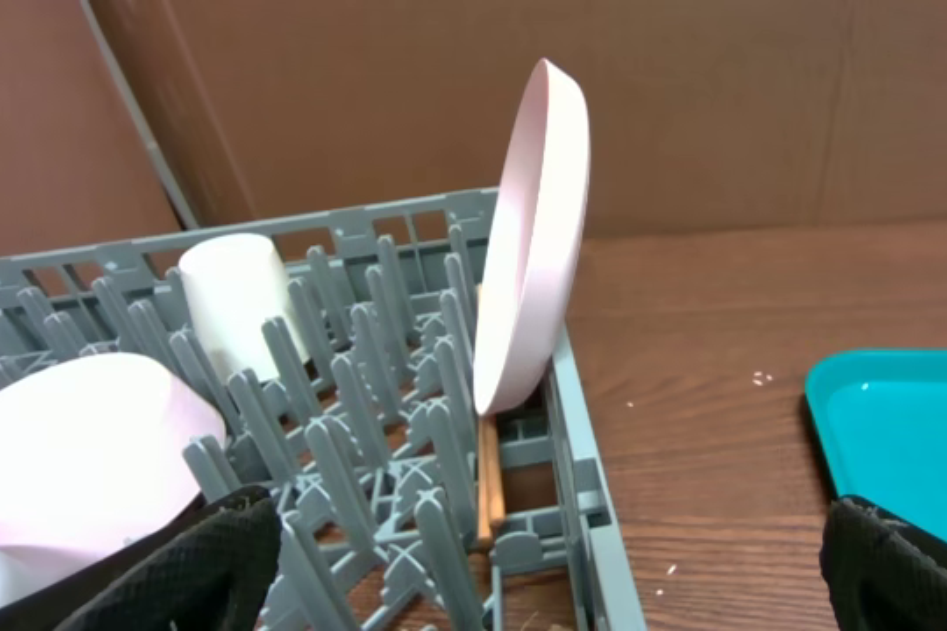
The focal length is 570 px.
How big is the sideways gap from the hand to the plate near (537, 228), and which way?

Left: 6 mm.

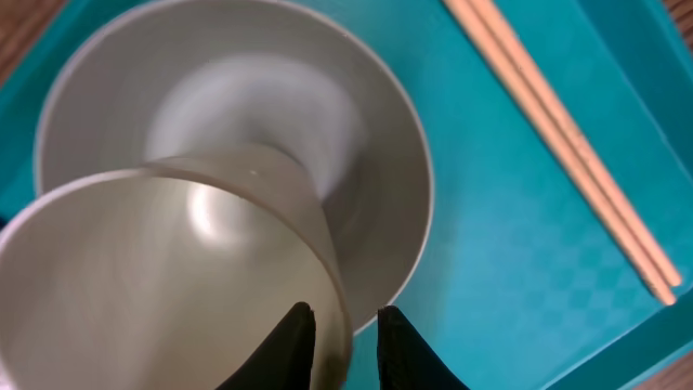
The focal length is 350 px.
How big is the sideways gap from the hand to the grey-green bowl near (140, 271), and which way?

Left: 74 mm.

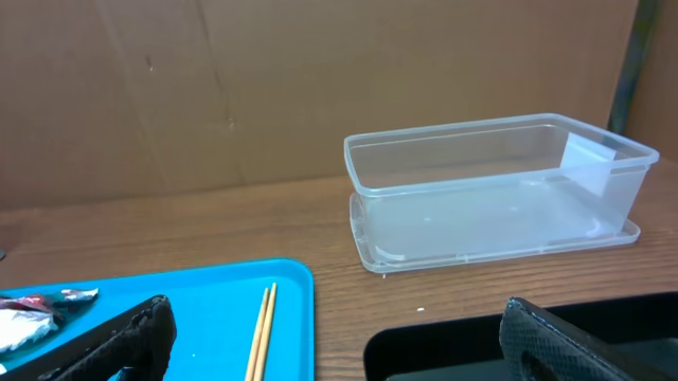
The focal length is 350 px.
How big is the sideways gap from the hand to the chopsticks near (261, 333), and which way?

Left: 71 mm.

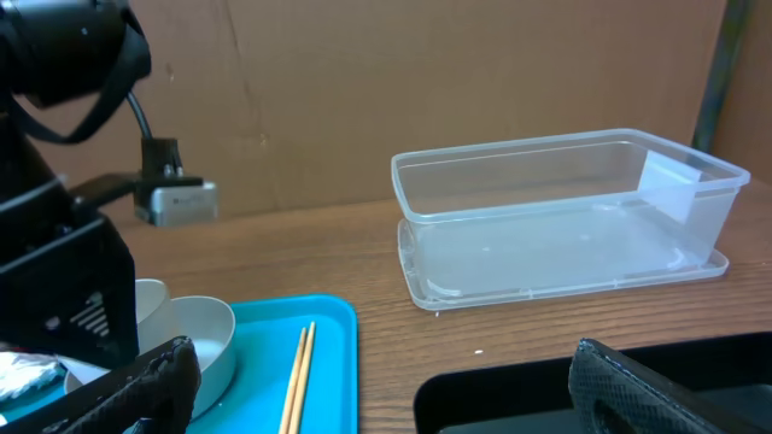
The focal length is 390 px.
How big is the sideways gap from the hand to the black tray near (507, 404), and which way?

Right: 85 mm.

